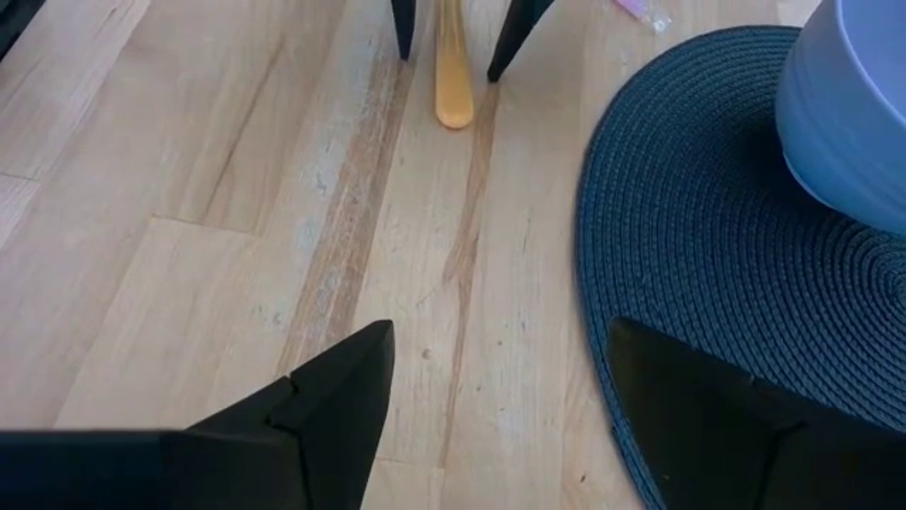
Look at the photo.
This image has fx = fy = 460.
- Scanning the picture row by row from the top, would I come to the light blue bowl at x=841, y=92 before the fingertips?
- yes
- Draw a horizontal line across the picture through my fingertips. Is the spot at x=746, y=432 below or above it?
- below
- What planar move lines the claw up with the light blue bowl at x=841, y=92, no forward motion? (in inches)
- 5.9 inches to the right, then 2.1 inches up
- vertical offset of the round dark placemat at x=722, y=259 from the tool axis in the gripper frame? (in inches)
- 1.0 inches down
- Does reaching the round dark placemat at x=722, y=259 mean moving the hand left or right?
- right
